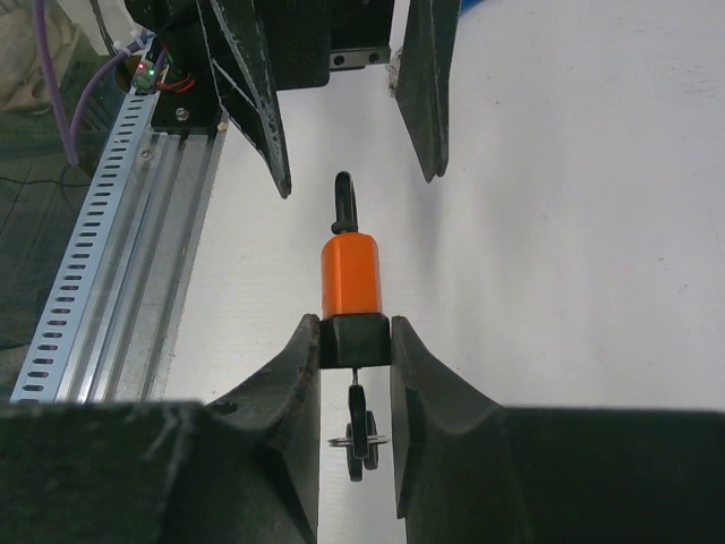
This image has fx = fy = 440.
What depth does the camera see the spot at pixel x=160, y=299 at? Measure in mm. Tell me briefly. Around 380 millimetres.
The spot at pixel x=241, y=211 is less than 900 millimetres from camera, true? Yes.
quick check: the spot at pixel x=346, y=107 or the spot at pixel x=367, y=311 closer to cam? Tell me briefly. The spot at pixel x=367, y=311.
Is the spot at pixel x=310, y=416 nearer than 60 millimetres to the camera or not? No.
What's the z-distance of the spot at pixel x=122, y=241 from the camera? Measure in mm. Tell me briefly. 406 millimetres, roughly.
Quick check: how far is the spot at pixel x=160, y=299 from the spot at pixel x=346, y=107? Measure in mm. Tell me briefly. approx 259 millimetres
I want to know how far the spot at pixel x=304, y=30 is from the camera. Measure in mm. Tell me briefly. Looks like 216 millimetres.
